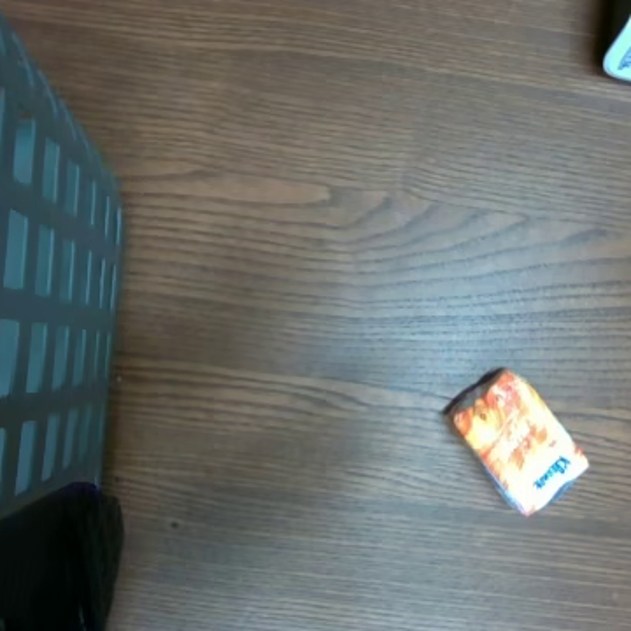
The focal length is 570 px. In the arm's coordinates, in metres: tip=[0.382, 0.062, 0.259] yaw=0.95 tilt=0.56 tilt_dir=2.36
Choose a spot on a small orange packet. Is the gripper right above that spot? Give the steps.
Small orange packet: at (531, 456)
Going straight down, the gripper lands at: (339, 410)
Error right in the image ~ 0.114 m
Error up in the image ~ -0.025 m
Image right, in the arm's axes = (cos(yaw), sin(yaw)) = (cos(0.95), sin(0.95)) = (0.582, 0.813)
Image up, in the arm's axes = (-sin(yaw), cos(yaw)) = (-0.813, 0.582)
Move = error right * image right + error up * image up = 0.114 * (0.582, 0.813) + (-0.025) * (-0.813, 0.582) = (0.087, 0.078) m
Target = tip + move = (0.382, 0.062) + (0.087, 0.078) = (0.469, 0.140) m
Distance to move = sqrt(0.087**2 + 0.078**2) = 0.117 m
Lined up (within 0.02 m)? 0.117 >= 0.02, so no
